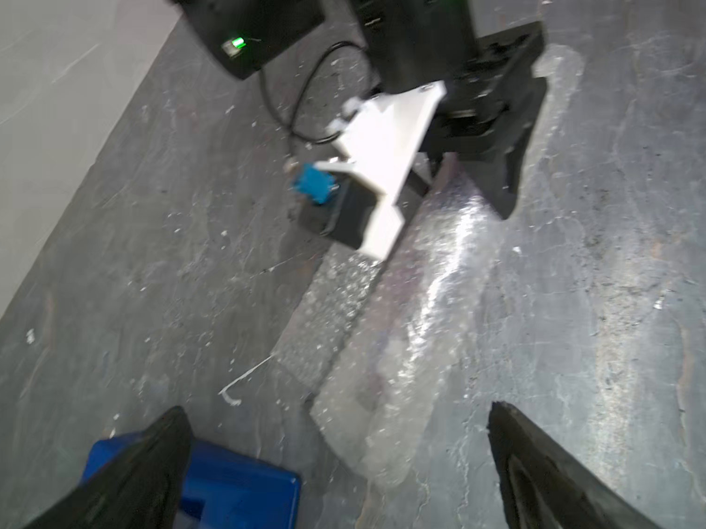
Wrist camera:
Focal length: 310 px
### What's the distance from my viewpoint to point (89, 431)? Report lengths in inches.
The depth is 12.5 inches.

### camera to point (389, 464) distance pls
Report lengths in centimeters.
I'd estimate 23.9 centimeters.

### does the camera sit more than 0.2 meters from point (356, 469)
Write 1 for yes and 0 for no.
1

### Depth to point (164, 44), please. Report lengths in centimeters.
Close to 50.4 centimeters.

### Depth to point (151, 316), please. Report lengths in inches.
It's 13.4 inches away.

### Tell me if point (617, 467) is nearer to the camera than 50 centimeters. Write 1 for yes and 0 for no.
1

